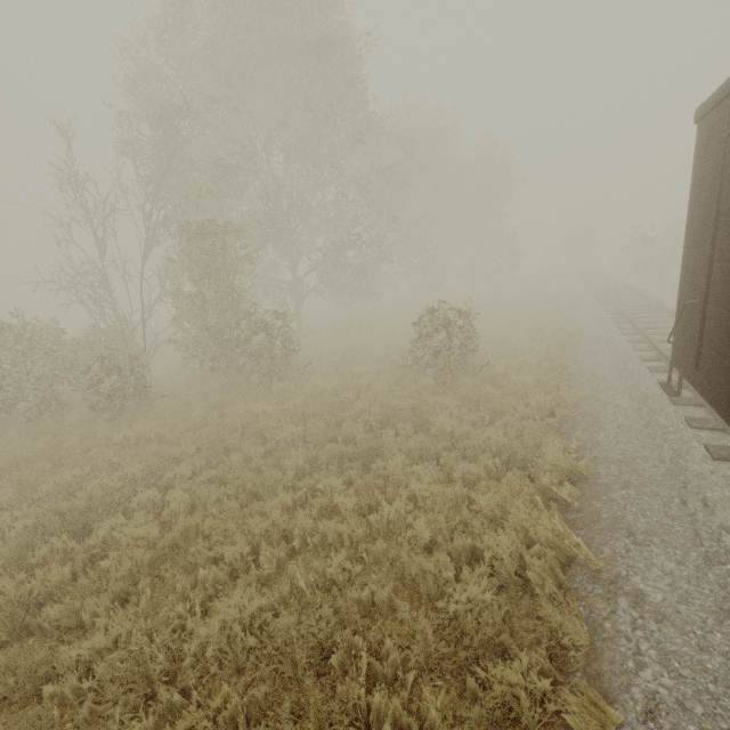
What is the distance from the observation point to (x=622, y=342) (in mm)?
11531

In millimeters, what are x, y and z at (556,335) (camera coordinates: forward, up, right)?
(15000, 1195, 7852)

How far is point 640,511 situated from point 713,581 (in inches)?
41.4

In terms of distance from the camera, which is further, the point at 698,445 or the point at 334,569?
the point at 698,445

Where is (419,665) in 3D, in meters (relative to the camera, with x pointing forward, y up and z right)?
(3.52, -2.89, 0.52)

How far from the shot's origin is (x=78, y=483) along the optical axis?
7.22 m

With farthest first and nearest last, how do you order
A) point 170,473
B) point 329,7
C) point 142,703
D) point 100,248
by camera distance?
point 329,7 > point 100,248 > point 170,473 > point 142,703

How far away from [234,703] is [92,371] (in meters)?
10.4

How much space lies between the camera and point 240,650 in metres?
3.76

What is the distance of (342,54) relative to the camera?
1301 centimetres

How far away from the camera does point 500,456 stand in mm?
7055

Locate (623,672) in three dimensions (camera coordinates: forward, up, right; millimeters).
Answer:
(2982, -2512, 2111)

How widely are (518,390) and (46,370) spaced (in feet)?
45.6

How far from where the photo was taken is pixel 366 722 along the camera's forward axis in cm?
324

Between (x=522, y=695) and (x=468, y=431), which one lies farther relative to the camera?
(x=468, y=431)

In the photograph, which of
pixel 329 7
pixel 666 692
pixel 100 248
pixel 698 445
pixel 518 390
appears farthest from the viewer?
pixel 329 7

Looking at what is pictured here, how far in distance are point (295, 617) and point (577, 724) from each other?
2.62 metres

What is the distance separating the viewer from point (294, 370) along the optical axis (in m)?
13.6

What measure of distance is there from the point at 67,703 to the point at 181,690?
124cm

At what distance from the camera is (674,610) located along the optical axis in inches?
133

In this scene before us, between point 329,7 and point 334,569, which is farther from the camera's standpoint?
point 329,7
